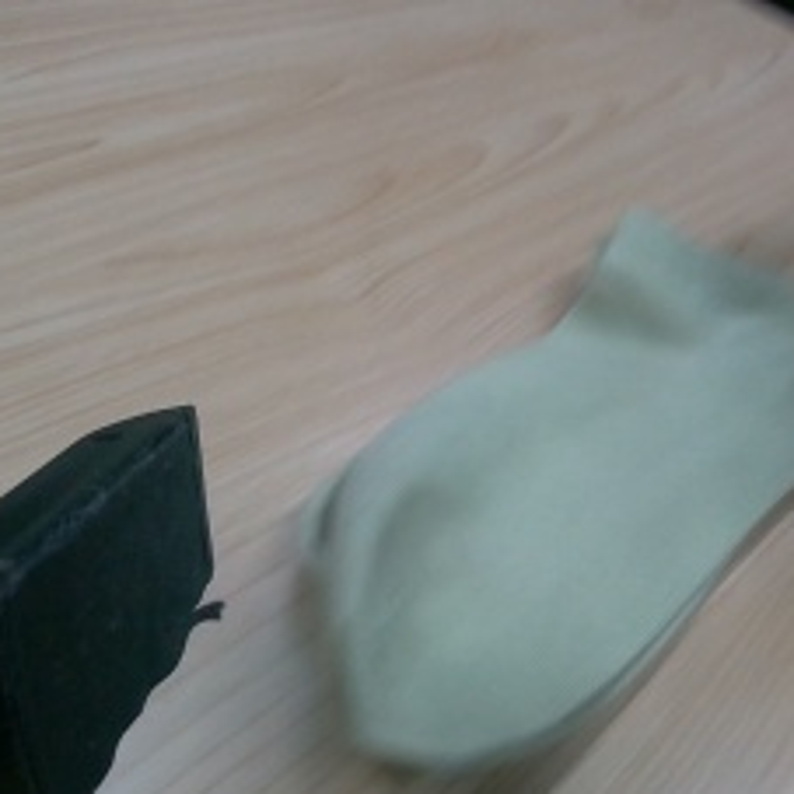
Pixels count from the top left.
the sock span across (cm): 7.6
